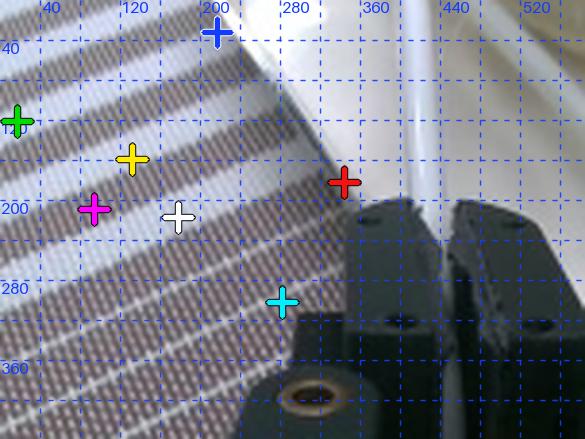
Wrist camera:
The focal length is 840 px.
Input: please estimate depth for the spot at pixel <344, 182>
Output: Approx. 16.3 centimetres.
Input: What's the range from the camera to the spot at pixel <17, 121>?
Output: Approx. 20.6 centimetres.
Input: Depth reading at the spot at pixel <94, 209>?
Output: Approx. 18.6 centimetres.
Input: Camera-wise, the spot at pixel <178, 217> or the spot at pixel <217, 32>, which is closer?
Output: The spot at pixel <178, 217>.
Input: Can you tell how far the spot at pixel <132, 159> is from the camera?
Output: Approx. 19.3 centimetres.
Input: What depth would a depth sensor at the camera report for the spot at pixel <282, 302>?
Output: Approx. 16.4 centimetres.
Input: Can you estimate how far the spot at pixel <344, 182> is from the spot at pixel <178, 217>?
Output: Approx. 3.9 centimetres.
